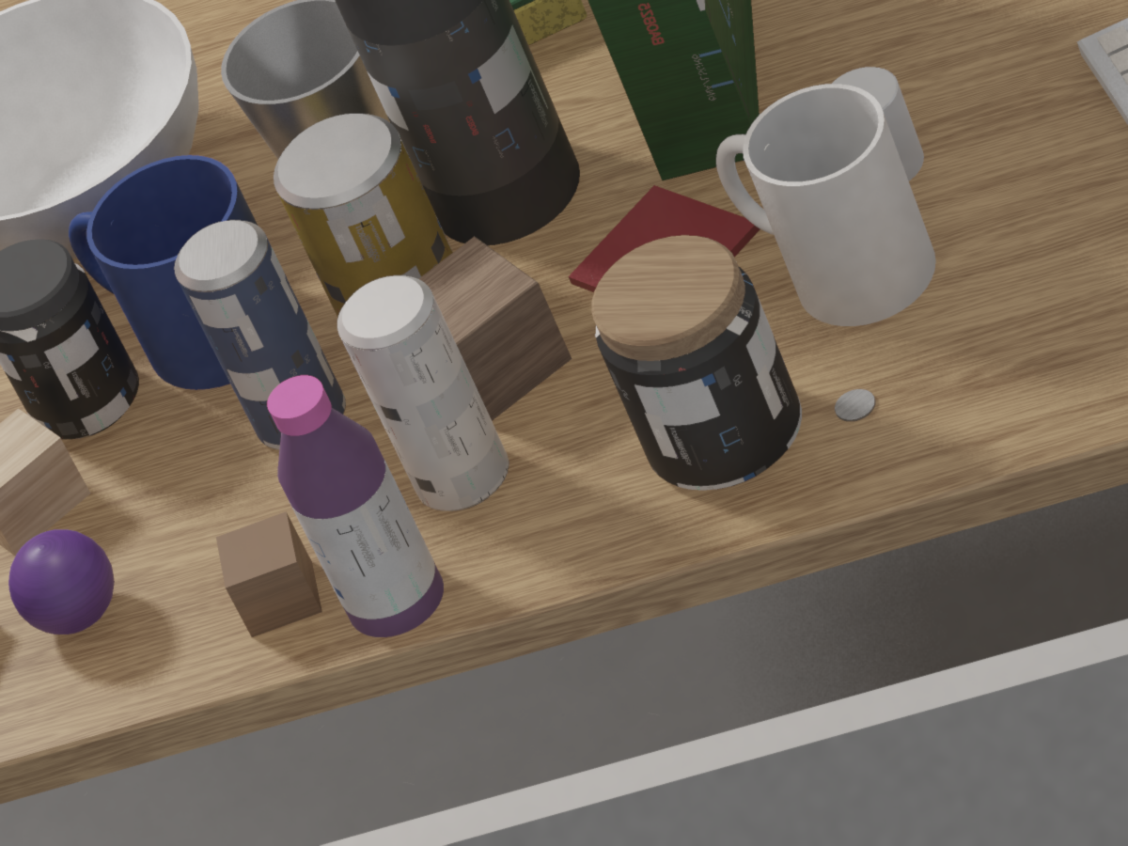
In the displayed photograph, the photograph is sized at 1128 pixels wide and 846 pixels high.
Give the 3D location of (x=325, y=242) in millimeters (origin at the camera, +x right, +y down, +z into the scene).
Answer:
(-131, -99, 2780)

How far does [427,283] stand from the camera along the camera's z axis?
2758mm

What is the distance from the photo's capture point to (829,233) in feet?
8.77

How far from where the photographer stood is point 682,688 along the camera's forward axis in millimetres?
3517

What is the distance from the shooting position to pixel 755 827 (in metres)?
2.22

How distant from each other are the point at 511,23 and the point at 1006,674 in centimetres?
73.0

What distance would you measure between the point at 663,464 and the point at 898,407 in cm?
12.7

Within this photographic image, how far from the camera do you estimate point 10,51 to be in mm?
3029

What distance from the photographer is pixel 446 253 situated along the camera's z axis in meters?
2.83

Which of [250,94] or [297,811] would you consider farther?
[297,811]

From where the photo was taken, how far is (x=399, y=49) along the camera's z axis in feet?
9.05

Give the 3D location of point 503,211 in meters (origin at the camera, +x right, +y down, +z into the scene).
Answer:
(-0.034, -0.119, 2.840)

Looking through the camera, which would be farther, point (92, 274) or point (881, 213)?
point (92, 274)

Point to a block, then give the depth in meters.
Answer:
[497,323], 2.727 meters

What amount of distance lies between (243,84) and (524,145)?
0.19 meters

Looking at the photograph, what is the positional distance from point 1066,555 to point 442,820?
133.3 centimetres

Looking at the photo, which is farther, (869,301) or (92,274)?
(92,274)

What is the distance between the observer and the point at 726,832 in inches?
87.40
